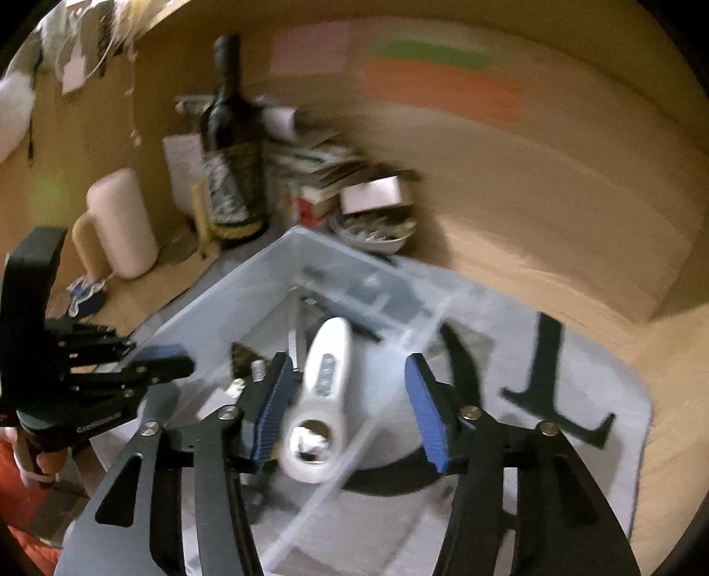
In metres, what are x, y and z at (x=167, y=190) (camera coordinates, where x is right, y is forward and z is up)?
(-0.300, 0.362, 0.174)

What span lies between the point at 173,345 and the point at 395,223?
28.5cm

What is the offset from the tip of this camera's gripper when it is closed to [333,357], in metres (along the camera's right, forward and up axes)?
(-0.013, 0.094, -0.016)

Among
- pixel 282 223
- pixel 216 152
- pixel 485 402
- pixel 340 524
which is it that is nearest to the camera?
pixel 340 524

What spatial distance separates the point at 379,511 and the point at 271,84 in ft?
1.878

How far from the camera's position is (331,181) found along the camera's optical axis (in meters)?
0.316

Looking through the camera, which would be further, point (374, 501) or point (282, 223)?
point (282, 223)

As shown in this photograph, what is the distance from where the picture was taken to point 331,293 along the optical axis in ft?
0.935

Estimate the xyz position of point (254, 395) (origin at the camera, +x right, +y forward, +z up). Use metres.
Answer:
(-0.032, 0.086, -0.035)

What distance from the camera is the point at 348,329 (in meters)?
0.252

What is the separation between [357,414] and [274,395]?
140mm

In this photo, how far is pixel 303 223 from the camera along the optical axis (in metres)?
0.350

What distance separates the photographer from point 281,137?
28.8cm

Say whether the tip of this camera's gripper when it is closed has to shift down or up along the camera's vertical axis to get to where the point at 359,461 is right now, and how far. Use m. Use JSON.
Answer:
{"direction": "down", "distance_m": 0.091}

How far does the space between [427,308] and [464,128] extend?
0.769 feet

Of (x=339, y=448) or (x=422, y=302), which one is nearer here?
(x=339, y=448)

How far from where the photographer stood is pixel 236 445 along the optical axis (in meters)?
0.066

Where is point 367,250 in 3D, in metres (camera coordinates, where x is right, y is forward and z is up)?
(0.025, 0.333, 0.054)

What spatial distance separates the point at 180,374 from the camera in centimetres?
17.4

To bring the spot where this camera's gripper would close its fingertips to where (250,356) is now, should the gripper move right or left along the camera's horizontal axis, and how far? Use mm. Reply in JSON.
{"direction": "left", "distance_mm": 81}

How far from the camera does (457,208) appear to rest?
13.36 inches

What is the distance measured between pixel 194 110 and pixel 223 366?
0.347 m

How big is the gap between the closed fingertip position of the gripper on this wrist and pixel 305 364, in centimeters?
10.3

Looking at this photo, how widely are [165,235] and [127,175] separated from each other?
0.524ft

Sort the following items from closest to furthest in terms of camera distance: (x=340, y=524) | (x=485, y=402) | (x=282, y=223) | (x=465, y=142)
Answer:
(x=340, y=524) → (x=485, y=402) → (x=465, y=142) → (x=282, y=223)

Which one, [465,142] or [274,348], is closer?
[274,348]

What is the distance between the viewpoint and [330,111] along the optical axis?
34.4 cm
